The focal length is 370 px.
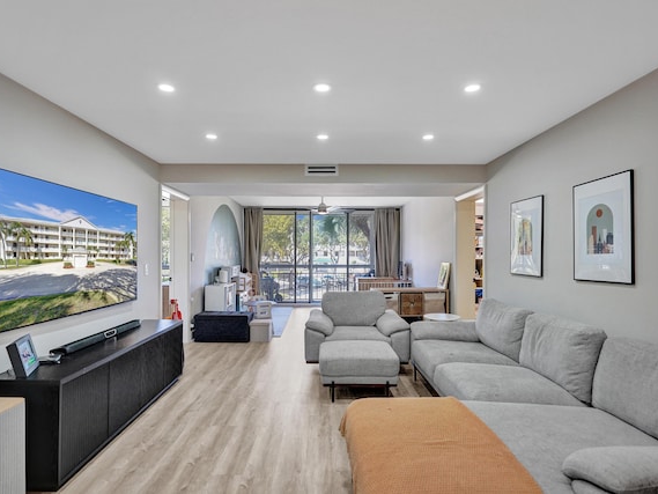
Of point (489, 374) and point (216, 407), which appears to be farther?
point (216, 407)

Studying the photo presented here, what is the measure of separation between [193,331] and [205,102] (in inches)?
166

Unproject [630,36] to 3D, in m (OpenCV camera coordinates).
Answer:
(1.58, -1.10, 1.98)

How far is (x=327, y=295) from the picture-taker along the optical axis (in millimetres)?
4935

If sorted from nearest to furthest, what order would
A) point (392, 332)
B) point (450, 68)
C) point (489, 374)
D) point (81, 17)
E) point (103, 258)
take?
point (81, 17), point (450, 68), point (489, 374), point (103, 258), point (392, 332)

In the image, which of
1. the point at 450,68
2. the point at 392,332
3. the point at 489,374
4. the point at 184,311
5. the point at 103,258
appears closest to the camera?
the point at 450,68

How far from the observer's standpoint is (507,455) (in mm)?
1687

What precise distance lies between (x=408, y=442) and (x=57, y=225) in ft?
9.28

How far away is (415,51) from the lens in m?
2.11

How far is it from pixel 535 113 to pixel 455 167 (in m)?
1.80

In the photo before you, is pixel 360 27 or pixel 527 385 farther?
pixel 527 385

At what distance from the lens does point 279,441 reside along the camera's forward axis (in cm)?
276

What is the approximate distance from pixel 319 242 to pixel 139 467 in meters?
7.93

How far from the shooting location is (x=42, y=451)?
2.14 m

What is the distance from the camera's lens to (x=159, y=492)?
2.16 meters

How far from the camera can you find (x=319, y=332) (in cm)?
422

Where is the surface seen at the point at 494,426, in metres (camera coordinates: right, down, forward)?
(0.91, 0.99, 2.06)

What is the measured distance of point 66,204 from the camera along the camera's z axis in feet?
9.26

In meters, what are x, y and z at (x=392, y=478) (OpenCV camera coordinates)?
(0.26, 0.96, 1.54)

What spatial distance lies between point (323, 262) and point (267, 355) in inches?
205

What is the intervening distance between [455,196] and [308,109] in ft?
11.1

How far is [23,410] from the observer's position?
6.43ft

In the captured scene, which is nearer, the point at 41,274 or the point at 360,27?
the point at 360,27
